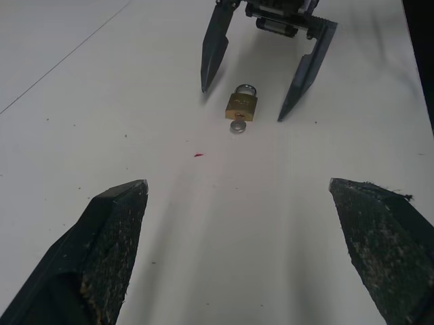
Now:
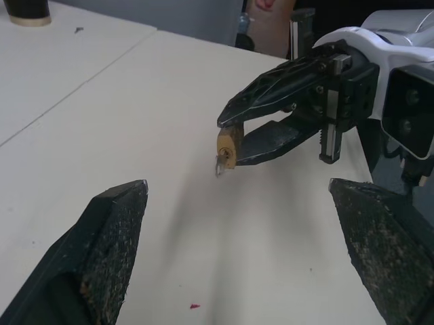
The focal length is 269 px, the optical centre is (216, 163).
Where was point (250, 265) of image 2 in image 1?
[259, 125]
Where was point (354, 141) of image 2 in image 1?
[399, 13]
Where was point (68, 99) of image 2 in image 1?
[103, 29]
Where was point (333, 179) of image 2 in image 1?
on the gripper
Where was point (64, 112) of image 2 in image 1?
[100, 37]
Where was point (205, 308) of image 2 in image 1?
[213, 157]
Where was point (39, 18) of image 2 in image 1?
out of view
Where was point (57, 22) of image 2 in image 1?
out of view
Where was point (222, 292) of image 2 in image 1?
[229, 145]
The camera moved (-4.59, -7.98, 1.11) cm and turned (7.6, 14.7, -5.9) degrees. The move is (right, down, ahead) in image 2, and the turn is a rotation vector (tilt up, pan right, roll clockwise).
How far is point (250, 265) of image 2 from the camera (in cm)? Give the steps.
Match in image 1: (259, 125)
Lens distortion: small
Corrected for the turn = (259, 125) rotated by (-7.6, -14.7, 5.9) degrees = (191, 162)
Parallax in y = 162 - 265 = -103 px
Pixels from centre = 162 - 163 = -1 px
Depth = (focal length * move down - pixels from centre * move ahead) / parallax = (269 * (-7.98) - (-1) * 1.11) / (-103) = (-2146.62 - (-1.11)) / (-103) = -2145.51 / (-103) = 20.8 cm
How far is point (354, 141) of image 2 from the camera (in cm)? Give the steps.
Match in image 1: (399, 13)
Lens distortion: too large to triangulate
Estimated depth ~ 35.1 cm
